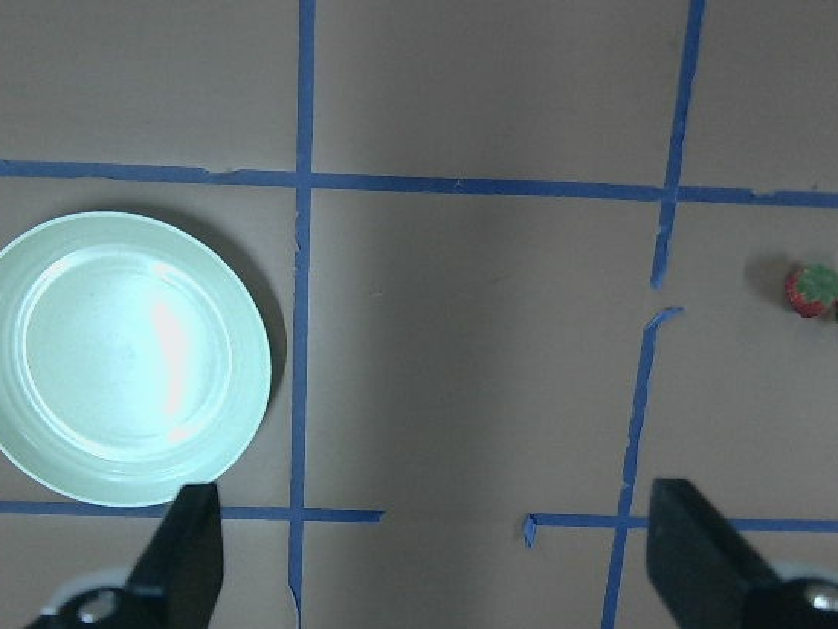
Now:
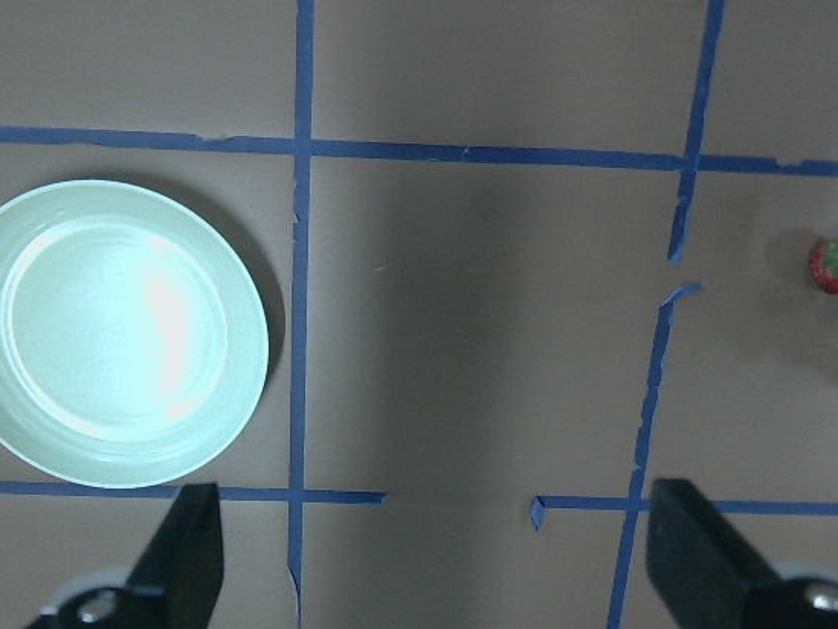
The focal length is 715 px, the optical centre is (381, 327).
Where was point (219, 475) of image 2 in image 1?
[222, 494]
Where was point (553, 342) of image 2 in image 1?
[543, 364]
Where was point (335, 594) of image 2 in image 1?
[334, 611]
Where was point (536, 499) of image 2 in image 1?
[529, 517]
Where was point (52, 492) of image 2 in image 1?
[62, 512]
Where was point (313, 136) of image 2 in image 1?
[314, 169]
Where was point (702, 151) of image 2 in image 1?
[681, 183]
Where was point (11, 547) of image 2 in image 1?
[20, 565]
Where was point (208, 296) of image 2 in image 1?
[213, 322]
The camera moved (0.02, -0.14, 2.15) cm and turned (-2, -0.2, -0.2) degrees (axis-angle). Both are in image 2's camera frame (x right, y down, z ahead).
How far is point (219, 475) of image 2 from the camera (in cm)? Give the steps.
In image 1: (222, 494)
Lens distortion: small
Corrected for the turn = (222, 494) rotated by (2, 0.2, 0.2) degrees = (225, 467)
Parallax in y = 467 - 475 = -8 px, too small to triangulate
Depth ~ 49.2 cm
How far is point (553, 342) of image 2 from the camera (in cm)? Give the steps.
In image 1: (543, 364)
Lens distortion: small
Corrected for the turn = (543, 364) rotated by (2, 0.2, 0.2) degrees = (545, 340)
Parallax in x = 545 - 553 = -8 px, too small to triangulate
Depth ~ 47.0 cm
